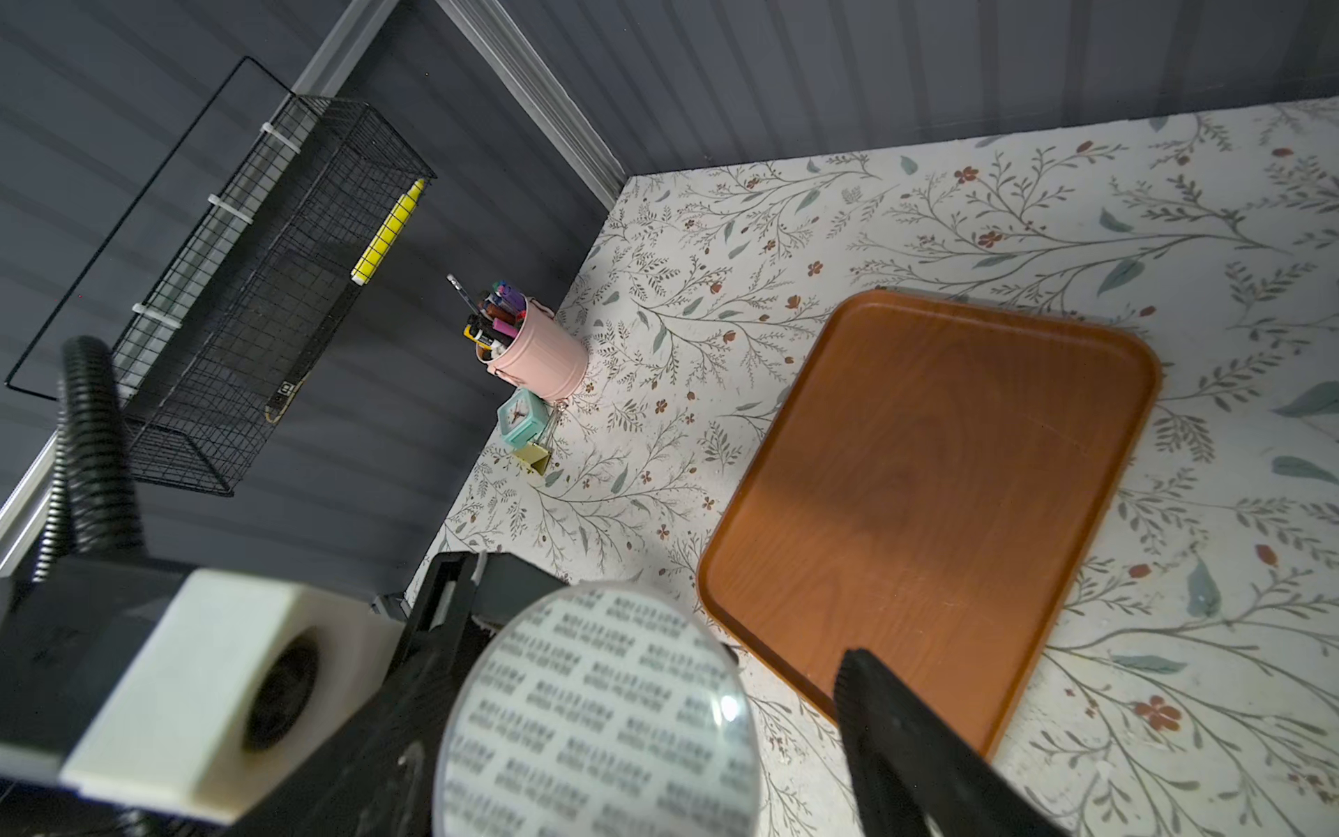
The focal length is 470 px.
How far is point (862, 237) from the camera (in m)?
0.463
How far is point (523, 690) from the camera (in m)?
0.081
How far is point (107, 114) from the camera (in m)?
0.427
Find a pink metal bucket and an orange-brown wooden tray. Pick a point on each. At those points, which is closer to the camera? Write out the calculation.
Pink metal bucket: at (541, 364), depth: about 59.3 cm
Orange-brown wooden tray: at (909, 524), depth: about 33.9 cm
Comparison: 33.9 < 59.3
Answer: orange-brown wooden tray
